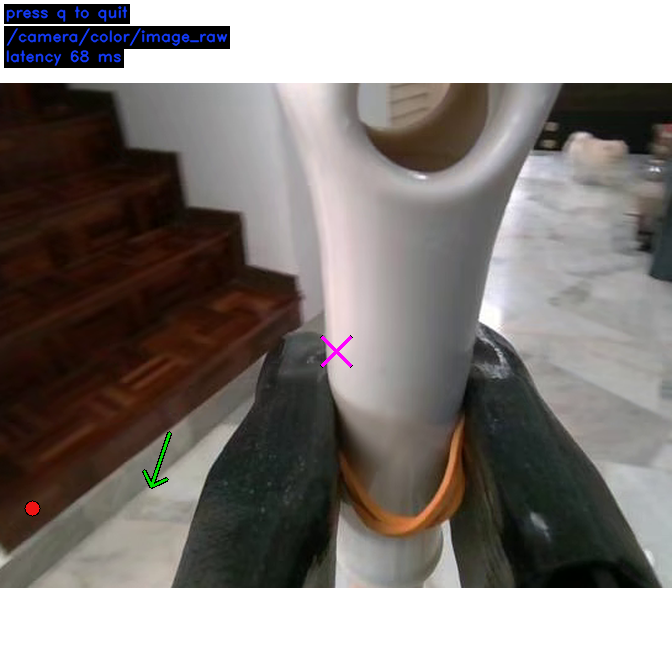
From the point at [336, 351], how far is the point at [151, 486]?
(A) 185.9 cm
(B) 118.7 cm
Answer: (B) 118.7 cm
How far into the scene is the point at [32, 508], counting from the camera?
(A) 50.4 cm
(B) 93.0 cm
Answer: (B) 93.0 cm
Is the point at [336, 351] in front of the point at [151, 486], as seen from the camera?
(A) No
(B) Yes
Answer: (B) Yes
